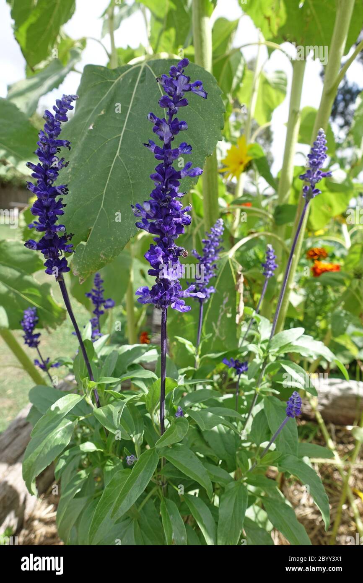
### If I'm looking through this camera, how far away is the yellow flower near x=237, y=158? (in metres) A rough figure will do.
0.70m

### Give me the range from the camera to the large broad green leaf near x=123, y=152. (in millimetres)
400mm

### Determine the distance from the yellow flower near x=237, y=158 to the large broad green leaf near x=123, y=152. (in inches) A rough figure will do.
13in

